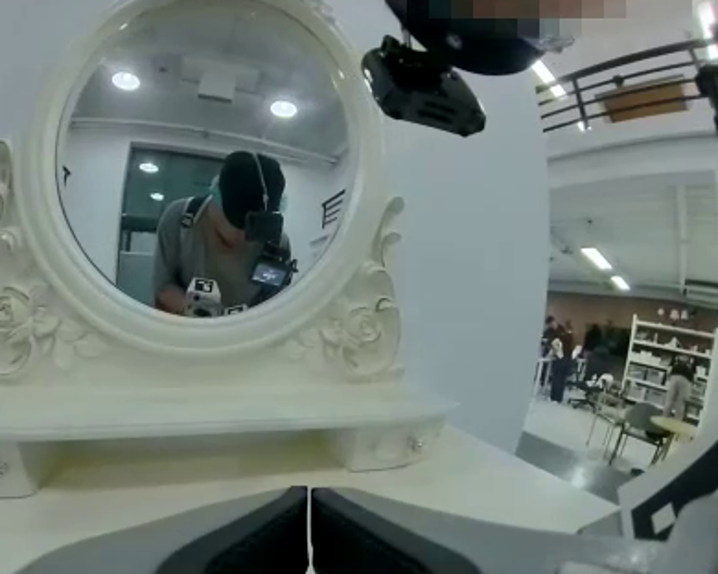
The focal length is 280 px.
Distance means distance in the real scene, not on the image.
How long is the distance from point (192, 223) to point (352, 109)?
34.0cm

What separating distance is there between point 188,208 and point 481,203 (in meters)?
0.647

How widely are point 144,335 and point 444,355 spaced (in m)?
0.588

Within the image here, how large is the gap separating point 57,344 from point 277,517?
37.4 cm

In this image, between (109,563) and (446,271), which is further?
(446,271)

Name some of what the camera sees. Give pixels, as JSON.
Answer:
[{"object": "mirror", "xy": [207, 162]}]

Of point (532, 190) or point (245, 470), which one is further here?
point (532, 190)

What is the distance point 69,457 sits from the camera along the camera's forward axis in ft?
0.625

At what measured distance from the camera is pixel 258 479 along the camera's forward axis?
0.268 meters

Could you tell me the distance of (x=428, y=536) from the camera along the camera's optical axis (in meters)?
0.056

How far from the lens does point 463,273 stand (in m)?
0.661

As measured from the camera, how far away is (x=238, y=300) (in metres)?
0.370

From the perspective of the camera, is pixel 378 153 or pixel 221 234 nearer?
pixel 221 234

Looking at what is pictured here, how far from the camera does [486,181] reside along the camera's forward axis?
722 millimetres

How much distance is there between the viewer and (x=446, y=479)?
33.0 centimetres

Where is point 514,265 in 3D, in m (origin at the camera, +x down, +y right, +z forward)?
(-0.074, 0.451, 0.803)

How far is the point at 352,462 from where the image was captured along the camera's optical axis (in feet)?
1.056

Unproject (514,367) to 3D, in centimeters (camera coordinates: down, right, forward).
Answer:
(22.9, 49.5, 82.1)
